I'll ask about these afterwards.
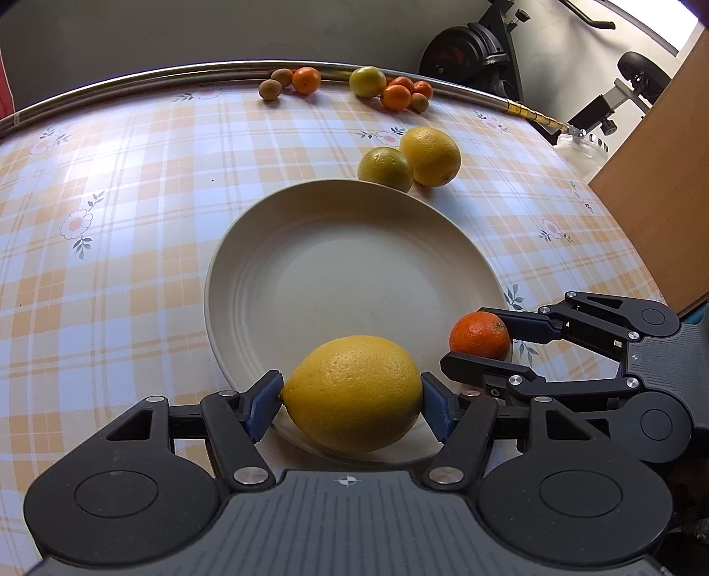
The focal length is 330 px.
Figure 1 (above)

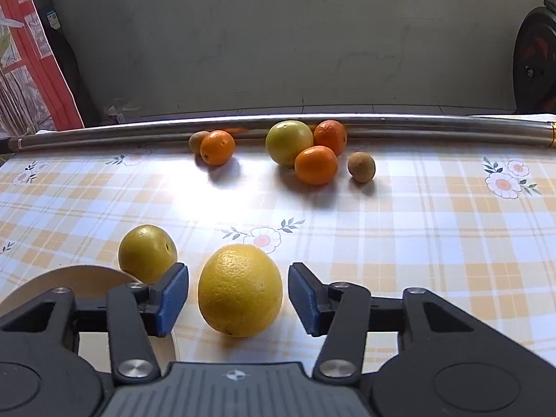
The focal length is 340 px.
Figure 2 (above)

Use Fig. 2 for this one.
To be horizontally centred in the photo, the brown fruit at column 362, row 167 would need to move left.
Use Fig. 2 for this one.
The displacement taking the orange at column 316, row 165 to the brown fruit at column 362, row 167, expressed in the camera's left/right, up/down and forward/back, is 42 mm to the right, 1 mm down and 5 mm back.
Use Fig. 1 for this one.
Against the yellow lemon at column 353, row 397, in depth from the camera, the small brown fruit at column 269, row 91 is farther.
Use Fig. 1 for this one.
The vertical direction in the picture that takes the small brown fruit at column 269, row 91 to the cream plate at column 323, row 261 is down.
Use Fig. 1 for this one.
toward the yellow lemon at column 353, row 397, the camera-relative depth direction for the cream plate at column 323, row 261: closer
